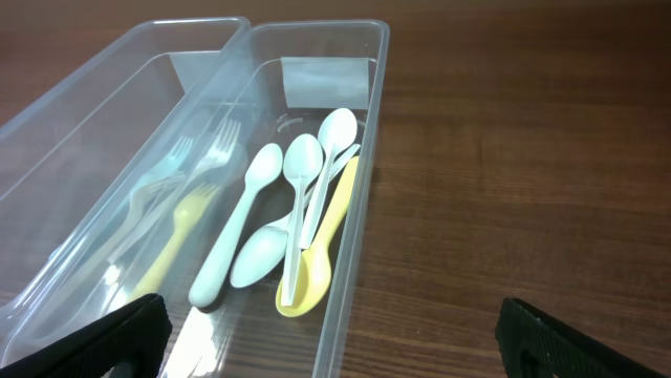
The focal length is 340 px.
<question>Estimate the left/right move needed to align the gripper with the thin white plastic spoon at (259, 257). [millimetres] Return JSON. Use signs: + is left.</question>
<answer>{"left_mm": 54}</answer>
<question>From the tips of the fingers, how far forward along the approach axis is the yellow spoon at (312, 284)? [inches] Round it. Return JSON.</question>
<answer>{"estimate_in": 4}</answer>
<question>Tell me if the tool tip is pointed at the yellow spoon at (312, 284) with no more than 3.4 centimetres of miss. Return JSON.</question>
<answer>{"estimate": false}</answer>
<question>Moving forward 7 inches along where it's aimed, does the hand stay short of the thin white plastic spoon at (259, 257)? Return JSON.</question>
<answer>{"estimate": false}</answer>
